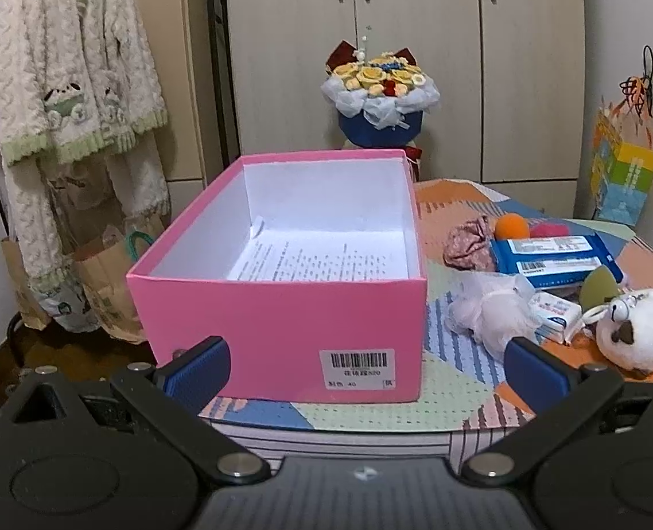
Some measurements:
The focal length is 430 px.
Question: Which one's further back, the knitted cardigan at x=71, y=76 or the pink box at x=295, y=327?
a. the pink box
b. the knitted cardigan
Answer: b.

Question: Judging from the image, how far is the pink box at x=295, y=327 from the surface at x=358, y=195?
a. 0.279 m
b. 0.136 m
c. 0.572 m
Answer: a.

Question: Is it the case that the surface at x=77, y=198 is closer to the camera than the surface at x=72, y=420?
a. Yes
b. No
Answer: b.

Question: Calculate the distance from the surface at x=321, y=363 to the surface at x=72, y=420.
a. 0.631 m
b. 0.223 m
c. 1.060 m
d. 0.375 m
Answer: b.

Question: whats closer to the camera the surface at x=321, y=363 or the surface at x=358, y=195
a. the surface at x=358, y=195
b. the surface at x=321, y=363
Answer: b.

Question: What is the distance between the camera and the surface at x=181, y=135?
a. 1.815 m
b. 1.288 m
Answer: b.

